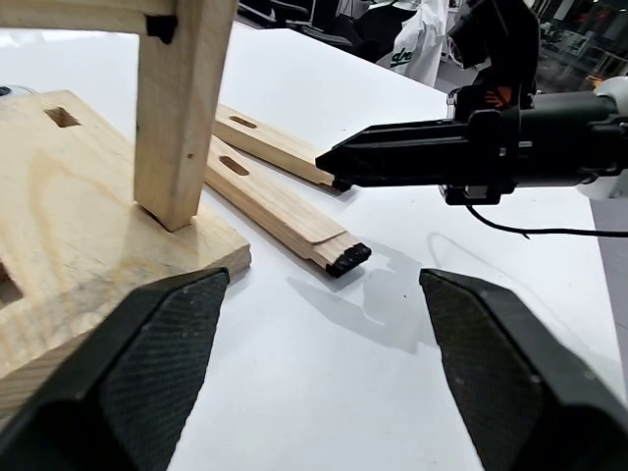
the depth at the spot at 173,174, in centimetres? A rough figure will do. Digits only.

15

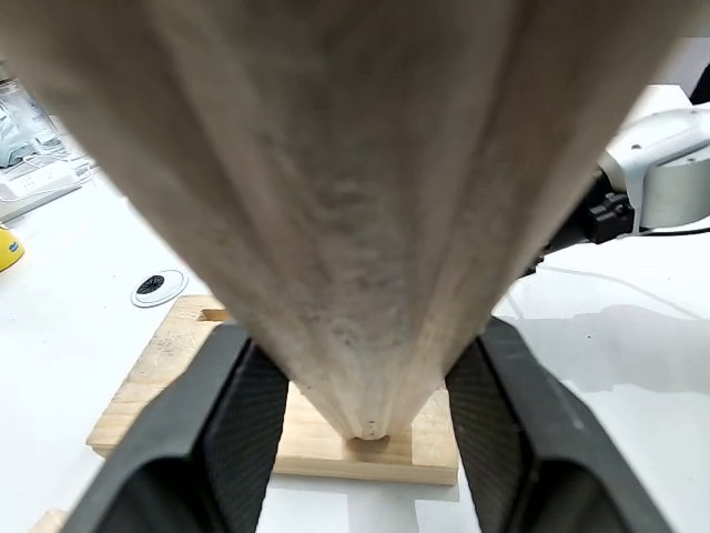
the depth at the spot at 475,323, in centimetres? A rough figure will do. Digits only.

6

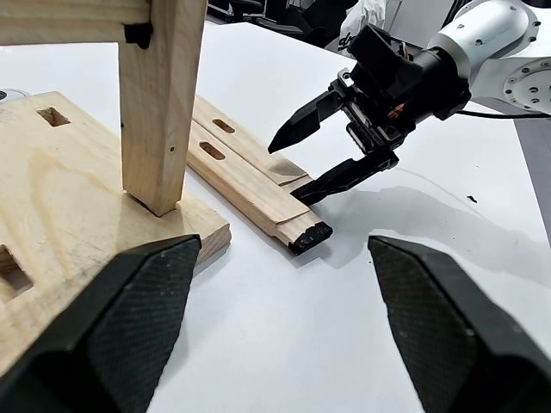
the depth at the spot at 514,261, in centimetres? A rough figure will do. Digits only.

23

